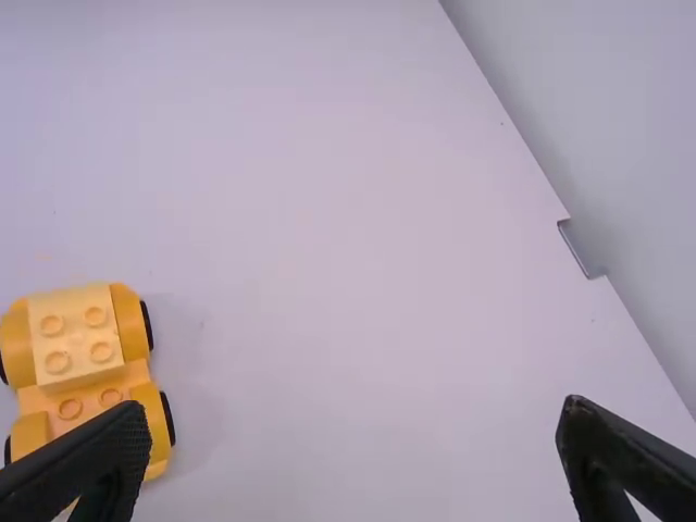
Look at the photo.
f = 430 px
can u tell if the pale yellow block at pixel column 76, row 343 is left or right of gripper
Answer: left
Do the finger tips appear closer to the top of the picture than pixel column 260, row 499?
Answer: yes
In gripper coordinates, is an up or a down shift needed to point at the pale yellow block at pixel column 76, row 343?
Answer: down
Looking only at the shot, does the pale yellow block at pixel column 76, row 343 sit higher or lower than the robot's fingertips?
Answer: higher
